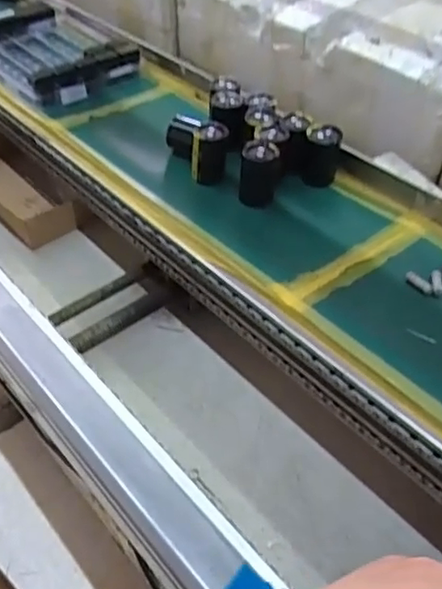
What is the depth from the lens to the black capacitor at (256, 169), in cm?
58.9
